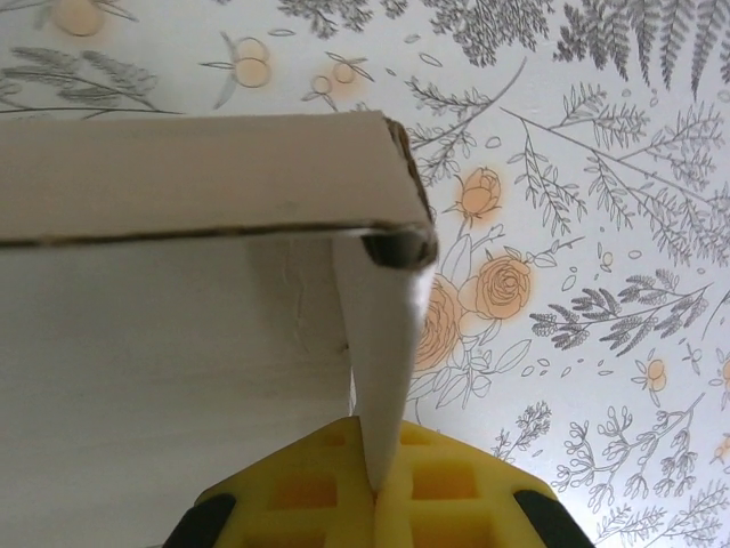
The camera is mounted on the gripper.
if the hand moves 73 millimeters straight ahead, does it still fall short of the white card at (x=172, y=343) nope
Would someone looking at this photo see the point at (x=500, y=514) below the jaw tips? yep
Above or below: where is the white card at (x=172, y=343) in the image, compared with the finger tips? above
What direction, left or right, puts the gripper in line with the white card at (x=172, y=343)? left
